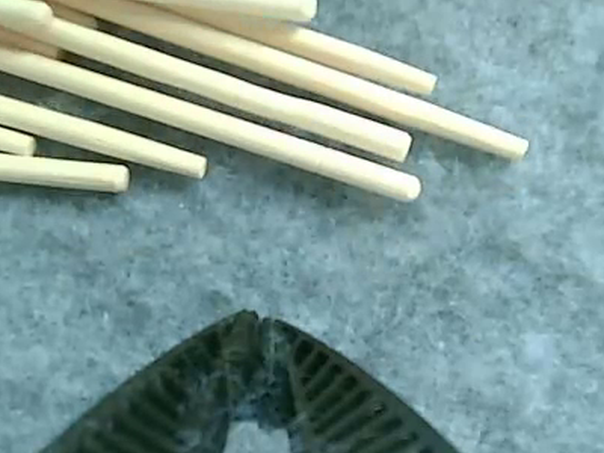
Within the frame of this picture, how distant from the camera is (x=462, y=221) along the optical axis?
140mm

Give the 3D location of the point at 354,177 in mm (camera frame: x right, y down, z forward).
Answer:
(10, -10, 136)

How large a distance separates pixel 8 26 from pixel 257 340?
0.083 m

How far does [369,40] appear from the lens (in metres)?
0.145

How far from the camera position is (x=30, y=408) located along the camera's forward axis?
13.8cm

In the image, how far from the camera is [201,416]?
0.099 metres

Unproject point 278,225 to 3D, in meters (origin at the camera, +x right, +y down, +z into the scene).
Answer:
(-0.005, 0.000, 0.141)

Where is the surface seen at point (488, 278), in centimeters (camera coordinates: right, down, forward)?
(3.8, 1.1, 13.9)

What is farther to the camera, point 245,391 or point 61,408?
point 61,408

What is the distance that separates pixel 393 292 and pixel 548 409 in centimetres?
3.8

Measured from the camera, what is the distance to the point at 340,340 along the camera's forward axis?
0.138 meters

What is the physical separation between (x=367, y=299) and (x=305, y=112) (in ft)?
0.132

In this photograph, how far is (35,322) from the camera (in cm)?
14.0

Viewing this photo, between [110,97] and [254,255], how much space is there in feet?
0.144

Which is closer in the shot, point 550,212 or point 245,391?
point 245,391

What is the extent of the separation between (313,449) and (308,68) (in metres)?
0.077

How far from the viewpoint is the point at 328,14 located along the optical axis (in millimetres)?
146

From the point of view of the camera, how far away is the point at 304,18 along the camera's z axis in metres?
0.133

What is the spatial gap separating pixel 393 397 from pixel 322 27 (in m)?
0.082

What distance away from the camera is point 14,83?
14.6cm
